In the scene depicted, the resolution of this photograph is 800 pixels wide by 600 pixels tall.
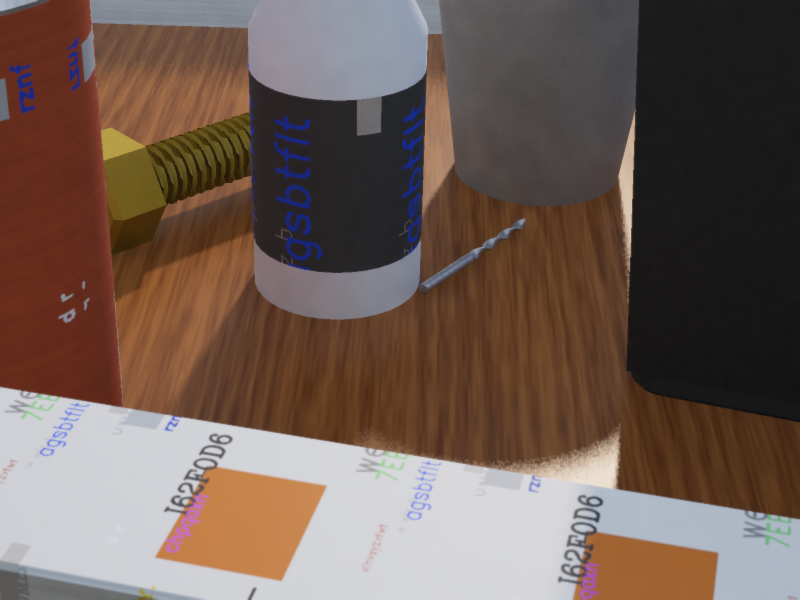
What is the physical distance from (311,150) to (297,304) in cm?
4.8

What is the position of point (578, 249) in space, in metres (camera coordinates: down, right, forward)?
(-0.015, 0.054, 0.472)

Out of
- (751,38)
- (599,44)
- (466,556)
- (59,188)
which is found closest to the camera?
(466,556)

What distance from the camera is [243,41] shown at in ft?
2.018

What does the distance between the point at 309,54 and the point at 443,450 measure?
0.348 ft

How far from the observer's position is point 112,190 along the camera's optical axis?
447 mm

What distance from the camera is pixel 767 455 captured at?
383 mm

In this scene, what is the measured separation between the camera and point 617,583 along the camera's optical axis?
0.676 feet

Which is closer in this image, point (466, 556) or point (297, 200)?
point (466, 556)

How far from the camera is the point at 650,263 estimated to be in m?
0.365

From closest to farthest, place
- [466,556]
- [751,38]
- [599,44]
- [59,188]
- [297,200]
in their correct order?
1. [466,556]
2. [751,38]
3. [59,188]
4. [297,200]
5. [599,44]

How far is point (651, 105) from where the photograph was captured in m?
0.326

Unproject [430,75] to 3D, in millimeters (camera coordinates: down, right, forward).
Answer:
(-85, 12, 589)

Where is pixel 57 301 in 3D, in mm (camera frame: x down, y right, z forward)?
(0, -75, 342)

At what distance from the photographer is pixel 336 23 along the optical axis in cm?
39.4

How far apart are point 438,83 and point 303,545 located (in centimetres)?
38.9

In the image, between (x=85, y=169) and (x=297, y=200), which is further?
(x=297, y=200)

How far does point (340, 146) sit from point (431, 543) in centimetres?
20.9

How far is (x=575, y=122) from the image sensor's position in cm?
47.9

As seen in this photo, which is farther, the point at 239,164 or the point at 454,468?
the point at 239,164

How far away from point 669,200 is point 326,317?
0.122 metres

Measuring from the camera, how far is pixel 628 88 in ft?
1.586

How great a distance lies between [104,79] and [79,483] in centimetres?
37.8
